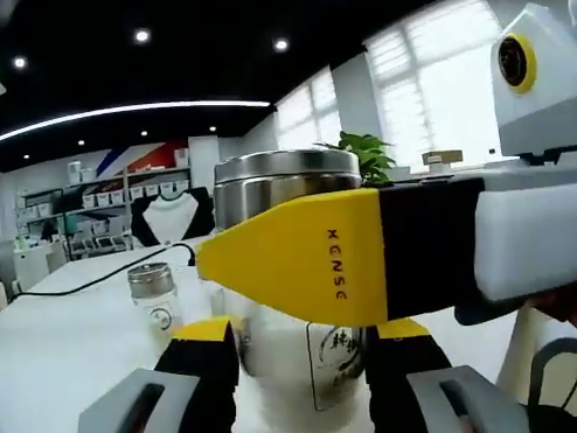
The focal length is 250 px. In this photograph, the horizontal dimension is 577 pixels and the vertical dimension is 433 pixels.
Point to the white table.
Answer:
(50, 351)

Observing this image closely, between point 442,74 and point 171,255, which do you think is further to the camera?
point 442,74

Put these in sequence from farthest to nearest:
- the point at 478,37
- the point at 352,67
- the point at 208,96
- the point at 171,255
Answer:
the point at 208,96, the point at 352,67, the point at 478,37, the point at 171,255

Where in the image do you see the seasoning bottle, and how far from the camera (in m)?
(293, 363), 0.075 m

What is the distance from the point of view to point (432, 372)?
0.179 feet

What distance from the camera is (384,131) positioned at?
2476 millimetres

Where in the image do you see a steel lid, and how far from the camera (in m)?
(286, 179), 0.065 m

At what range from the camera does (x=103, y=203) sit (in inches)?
151.84

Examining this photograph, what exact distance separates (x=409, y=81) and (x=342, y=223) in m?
2.756

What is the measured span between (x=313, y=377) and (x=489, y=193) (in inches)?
3.17

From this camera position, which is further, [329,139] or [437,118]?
[329,139]

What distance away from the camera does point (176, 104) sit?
3.196 metres

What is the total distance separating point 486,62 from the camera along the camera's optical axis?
4.251 ft

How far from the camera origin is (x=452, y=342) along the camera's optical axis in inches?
5.68

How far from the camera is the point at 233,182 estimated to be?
7.0 centimetres

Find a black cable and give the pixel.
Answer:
[101,279]

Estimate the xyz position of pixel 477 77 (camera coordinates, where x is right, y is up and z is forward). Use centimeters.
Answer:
(165.8, 123.2, 143.3)

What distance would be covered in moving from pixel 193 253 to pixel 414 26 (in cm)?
286.8

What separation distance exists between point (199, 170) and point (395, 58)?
13.956ft

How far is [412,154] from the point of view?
88.52 inches

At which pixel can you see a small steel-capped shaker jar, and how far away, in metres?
[155,293], 0.182 metres

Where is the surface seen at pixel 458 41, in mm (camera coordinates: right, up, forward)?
(1569, 1644, 1439)
